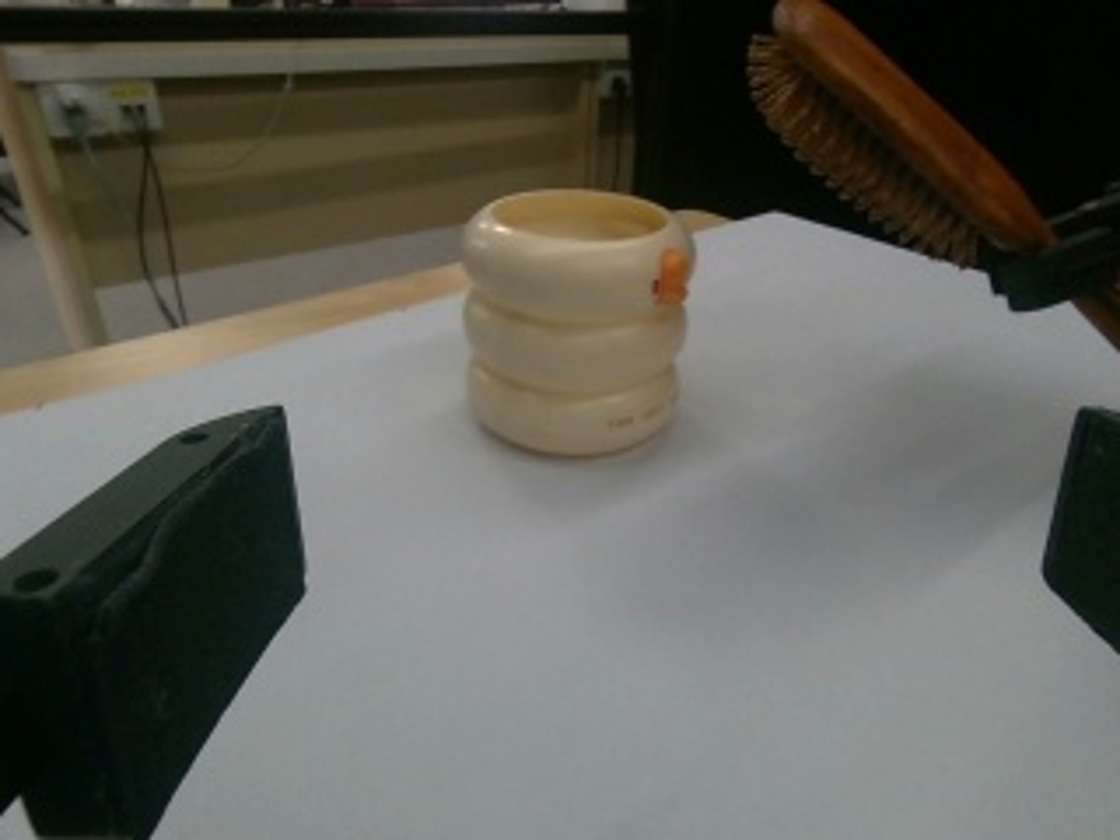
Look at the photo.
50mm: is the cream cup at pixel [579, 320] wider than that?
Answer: Yes.
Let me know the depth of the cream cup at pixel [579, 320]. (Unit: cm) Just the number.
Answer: 30.9
